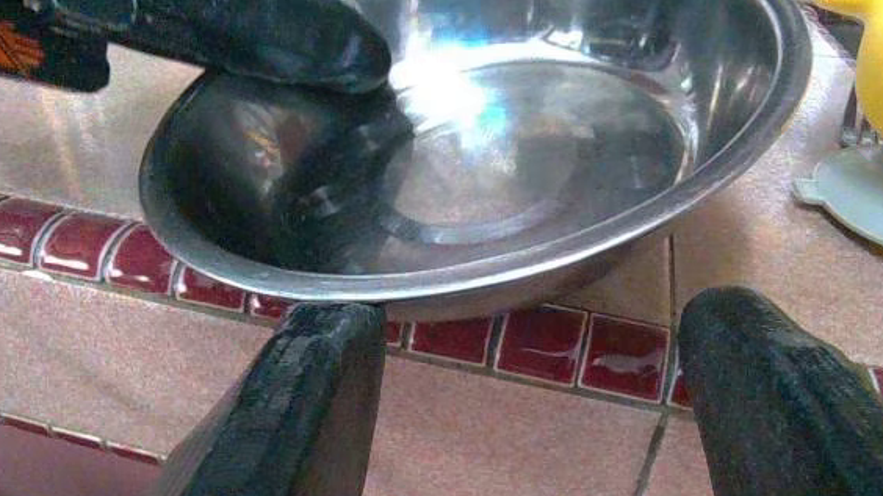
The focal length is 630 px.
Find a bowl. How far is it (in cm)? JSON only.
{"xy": [528, 115], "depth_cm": 19.7}
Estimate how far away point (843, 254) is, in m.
0.17
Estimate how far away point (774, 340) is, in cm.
7.7
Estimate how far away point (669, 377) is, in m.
0.14
